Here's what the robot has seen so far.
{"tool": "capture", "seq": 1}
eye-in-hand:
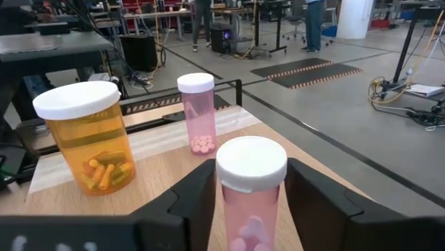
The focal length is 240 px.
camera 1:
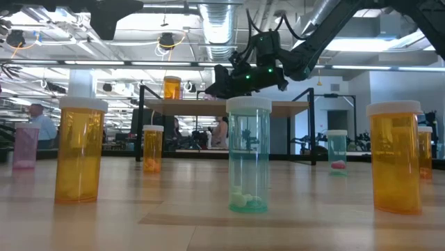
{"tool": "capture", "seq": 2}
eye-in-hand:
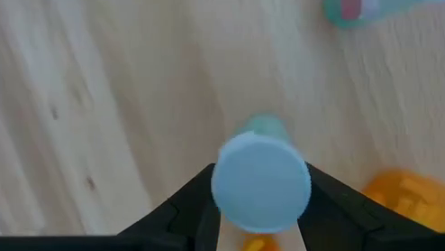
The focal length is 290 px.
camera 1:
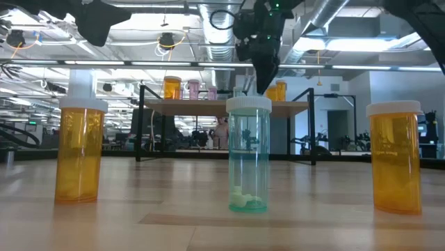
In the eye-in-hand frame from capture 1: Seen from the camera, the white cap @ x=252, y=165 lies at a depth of 0.3 feet.
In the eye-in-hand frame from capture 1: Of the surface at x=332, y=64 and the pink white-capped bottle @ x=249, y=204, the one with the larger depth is the surface at x=332, y=64.
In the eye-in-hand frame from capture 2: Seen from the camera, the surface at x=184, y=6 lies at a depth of 0.4 feet.
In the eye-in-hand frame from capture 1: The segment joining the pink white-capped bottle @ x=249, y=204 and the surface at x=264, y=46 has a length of 16.1 feet.
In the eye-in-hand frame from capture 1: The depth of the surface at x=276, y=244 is 0.4 feet.
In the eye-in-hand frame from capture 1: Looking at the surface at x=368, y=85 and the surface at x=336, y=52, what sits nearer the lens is the surface at x=368, y=85.
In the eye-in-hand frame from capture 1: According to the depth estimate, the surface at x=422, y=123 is 7.1 feet from the camera.
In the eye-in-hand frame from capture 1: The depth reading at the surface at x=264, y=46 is 15.3 feet.
